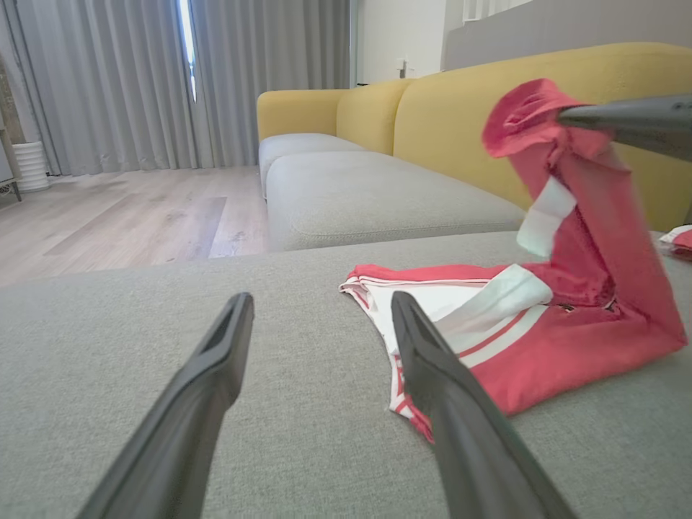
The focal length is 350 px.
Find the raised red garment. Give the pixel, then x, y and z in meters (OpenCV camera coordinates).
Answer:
(587, 244), at (0.196, -0.012, 0.297)

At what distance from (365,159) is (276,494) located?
1.233 m

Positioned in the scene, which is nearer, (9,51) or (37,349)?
(37,349)

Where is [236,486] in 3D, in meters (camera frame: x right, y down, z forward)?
(-0.057, 0.119, 0.173)

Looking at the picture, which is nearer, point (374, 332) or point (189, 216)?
point (374, 332)

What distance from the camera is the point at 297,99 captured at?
104.20 inches

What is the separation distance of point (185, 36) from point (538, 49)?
305.0 centimetres

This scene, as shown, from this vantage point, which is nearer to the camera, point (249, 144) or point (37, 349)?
point (37, 349)

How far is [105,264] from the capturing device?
51.22 inches

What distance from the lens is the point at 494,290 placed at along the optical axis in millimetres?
277

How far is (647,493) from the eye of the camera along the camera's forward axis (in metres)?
0.183

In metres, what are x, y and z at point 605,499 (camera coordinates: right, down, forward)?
(0.135, 0.124, 0.179)

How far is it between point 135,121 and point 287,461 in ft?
12.676

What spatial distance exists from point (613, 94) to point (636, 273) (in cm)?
58.3

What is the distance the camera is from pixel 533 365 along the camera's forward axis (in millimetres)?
240

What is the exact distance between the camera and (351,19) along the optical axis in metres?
3.255

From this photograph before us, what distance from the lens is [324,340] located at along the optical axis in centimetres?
27.7

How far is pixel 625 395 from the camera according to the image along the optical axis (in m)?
0.238
